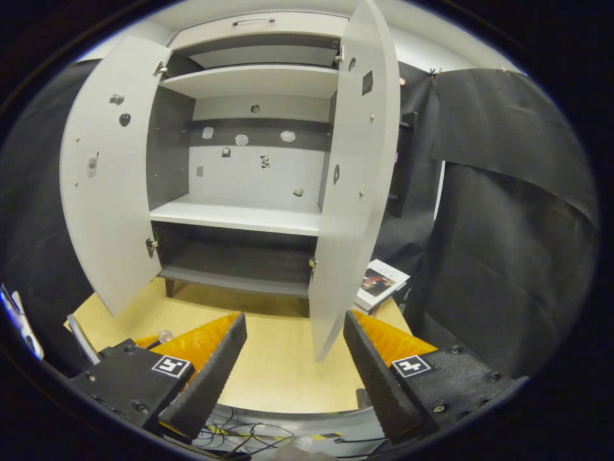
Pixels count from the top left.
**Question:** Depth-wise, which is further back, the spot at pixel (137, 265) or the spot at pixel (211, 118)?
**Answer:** spot at pixel (211, 118)

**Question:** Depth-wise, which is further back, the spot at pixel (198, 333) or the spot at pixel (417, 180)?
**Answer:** spot at pixel (417, 180)

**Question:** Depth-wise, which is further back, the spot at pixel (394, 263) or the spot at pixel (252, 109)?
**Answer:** spot at pixel (394, 263)

